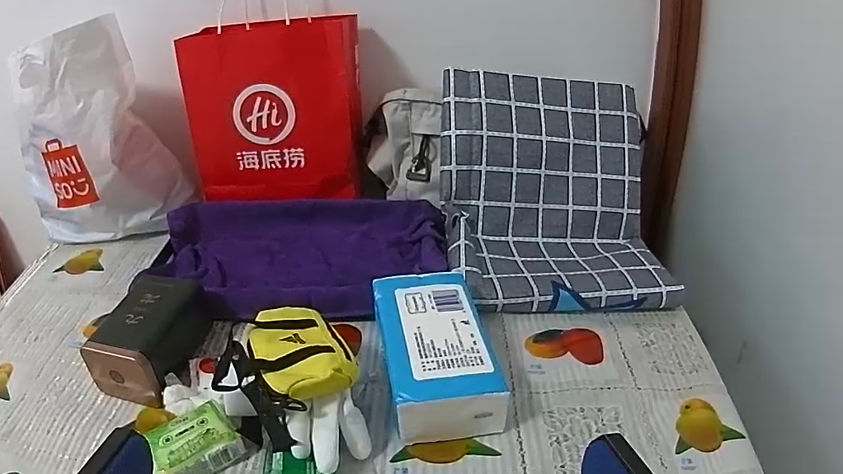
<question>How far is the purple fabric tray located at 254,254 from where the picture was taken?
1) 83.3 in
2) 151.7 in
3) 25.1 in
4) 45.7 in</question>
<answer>3</answer>
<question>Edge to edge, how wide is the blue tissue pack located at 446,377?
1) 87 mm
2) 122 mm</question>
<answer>1</answer>
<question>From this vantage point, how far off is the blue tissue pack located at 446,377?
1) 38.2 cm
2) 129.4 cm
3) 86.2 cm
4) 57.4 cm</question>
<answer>1</answer>
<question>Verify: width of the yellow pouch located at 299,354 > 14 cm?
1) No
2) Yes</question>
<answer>1</answer>
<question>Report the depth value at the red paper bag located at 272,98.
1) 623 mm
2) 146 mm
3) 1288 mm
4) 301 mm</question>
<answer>1</answer>
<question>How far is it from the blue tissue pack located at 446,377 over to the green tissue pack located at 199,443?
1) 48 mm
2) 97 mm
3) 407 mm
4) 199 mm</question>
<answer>4</answer>
